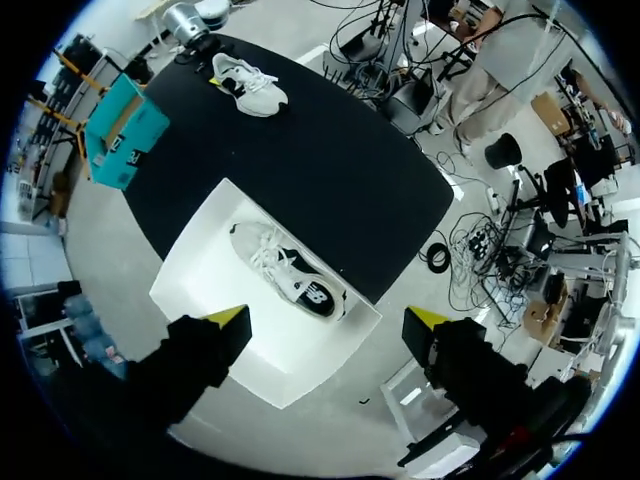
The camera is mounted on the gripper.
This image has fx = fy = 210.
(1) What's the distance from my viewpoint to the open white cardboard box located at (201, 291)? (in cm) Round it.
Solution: Around 46 centimetres.
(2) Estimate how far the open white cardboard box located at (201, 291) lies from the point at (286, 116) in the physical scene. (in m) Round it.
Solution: Roughly 0.51 metres.
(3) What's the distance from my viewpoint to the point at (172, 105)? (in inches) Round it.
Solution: I'd say 19 inches.
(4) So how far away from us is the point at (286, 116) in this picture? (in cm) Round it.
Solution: Somewhere near 49 centimetres.
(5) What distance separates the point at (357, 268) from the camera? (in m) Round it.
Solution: Maybe 0.49 metres.
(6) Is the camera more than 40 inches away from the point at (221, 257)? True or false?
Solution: False
